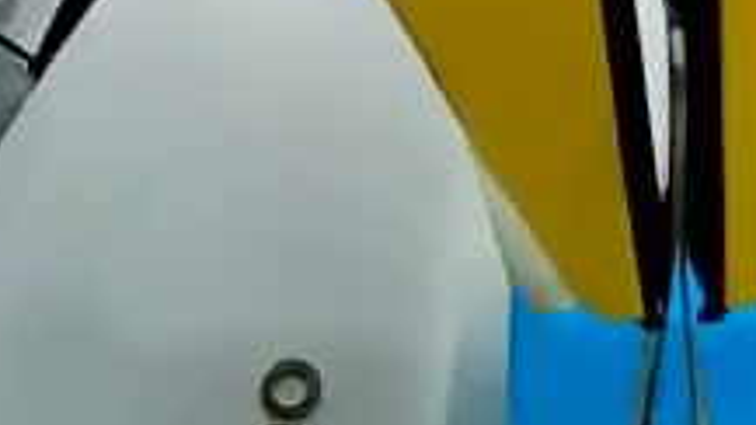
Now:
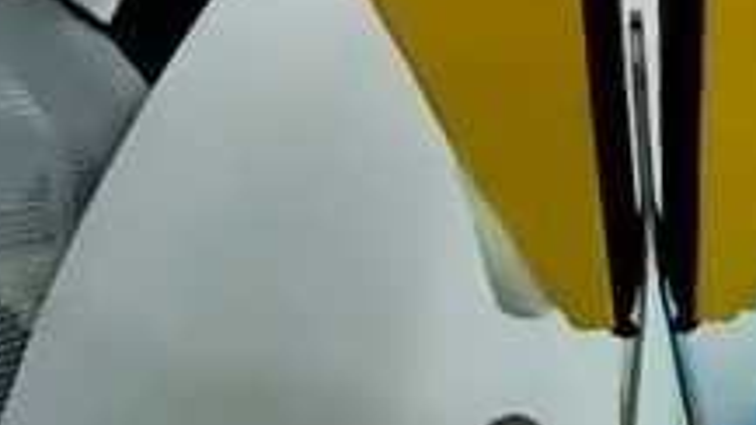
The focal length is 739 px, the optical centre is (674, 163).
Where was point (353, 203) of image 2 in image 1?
[195, 169]
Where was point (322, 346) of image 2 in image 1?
[152, 297]
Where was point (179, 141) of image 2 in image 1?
[60, 125]
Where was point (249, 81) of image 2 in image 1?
[124, 68]
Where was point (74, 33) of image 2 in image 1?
out of view
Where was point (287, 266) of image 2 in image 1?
[133, 228]
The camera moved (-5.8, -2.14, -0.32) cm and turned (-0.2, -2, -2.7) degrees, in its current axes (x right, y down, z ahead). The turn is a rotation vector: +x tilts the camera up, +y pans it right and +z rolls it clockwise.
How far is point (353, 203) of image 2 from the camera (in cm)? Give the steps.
Match in image 1: (195, 169)
Lens distortion: too large to triangulate
Depth by eye: about 24.6 cm
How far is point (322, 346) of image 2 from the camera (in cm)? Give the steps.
Match in image 1: (152, 297)
Lens distortion: too large to triangulate
Depth by eye: about 20.6 cm
